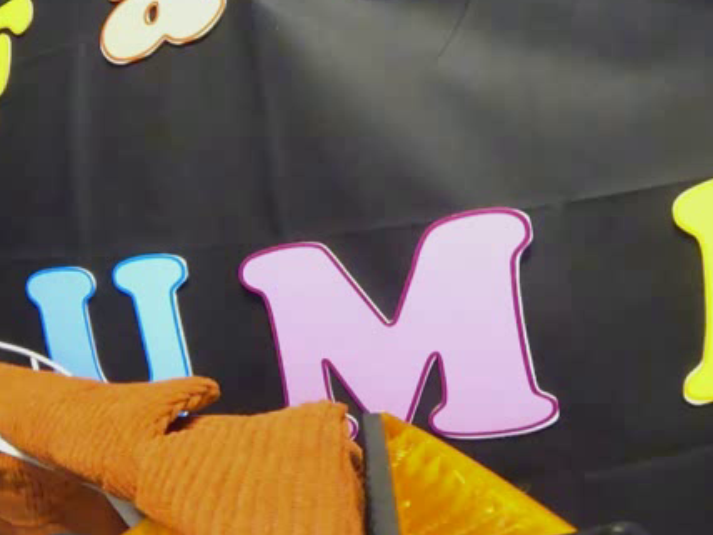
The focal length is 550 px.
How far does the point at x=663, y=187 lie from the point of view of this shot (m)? 0.481
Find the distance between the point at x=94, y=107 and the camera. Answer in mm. 683
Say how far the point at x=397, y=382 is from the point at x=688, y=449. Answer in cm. 35.8
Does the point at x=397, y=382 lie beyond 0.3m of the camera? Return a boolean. true
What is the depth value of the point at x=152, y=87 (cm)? 65.7
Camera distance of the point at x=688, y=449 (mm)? 488
